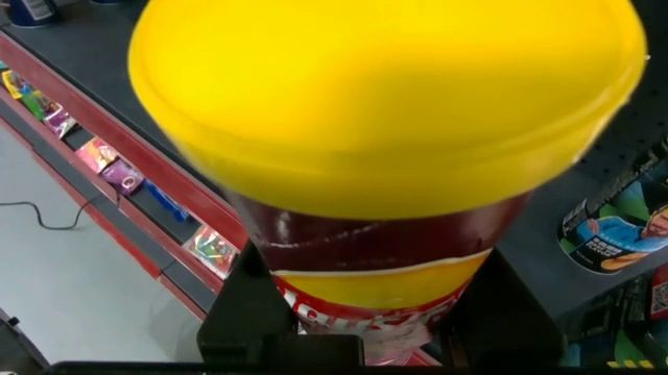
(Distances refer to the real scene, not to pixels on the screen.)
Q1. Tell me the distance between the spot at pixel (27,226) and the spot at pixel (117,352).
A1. Approx. 60.5 cm.

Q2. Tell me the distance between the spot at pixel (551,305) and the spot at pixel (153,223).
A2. Approx. 77.1 cm.

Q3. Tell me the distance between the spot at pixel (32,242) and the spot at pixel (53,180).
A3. Approx. 25.3 cm.

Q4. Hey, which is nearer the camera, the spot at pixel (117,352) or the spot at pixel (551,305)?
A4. The spot at pixel (551,305).

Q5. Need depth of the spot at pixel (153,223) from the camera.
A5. Approx. 79.0 cm.

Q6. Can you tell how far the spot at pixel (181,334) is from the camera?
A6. Approx. 104.8 cm.

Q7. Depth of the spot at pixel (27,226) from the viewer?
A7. Approx. 123.8 cm.

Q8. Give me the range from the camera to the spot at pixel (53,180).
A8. Approx. 133.4 cm.

